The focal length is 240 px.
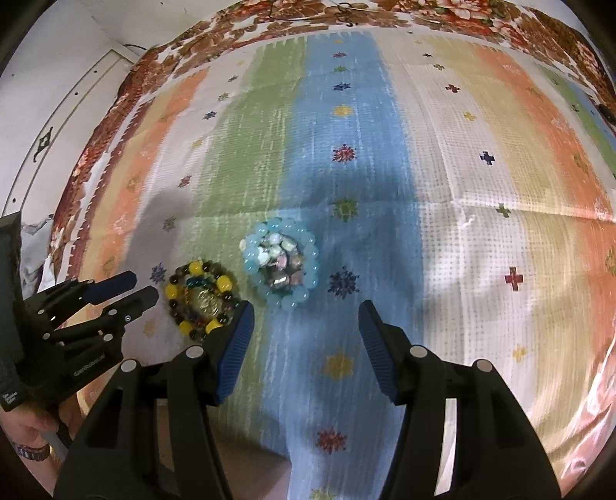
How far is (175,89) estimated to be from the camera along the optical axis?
389mm

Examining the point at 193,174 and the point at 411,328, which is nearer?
the point at 411,328

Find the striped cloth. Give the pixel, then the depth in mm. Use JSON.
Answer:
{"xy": [462, 173], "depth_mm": 166}

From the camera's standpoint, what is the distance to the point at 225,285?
185mm

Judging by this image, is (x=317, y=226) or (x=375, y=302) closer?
(x=375, y=302)

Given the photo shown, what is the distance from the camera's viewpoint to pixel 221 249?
0.666 ft

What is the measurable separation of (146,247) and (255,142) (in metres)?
0.176

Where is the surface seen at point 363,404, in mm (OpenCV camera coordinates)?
(37, 105, 131)

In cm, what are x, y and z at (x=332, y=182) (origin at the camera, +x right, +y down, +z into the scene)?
(2.1, -5.6, 19.5)

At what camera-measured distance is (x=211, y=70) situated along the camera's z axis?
367 millimetres

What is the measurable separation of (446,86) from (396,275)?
251mm

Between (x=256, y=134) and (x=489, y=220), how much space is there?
0.249 meters

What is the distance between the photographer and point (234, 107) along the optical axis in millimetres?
277

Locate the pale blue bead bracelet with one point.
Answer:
(283, 265)

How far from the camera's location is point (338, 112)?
0.222 metres

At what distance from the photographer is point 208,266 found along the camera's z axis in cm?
20.0

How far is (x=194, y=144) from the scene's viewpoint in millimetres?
270

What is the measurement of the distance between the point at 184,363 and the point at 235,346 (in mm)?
25

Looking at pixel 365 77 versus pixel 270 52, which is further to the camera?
pixel 270 52
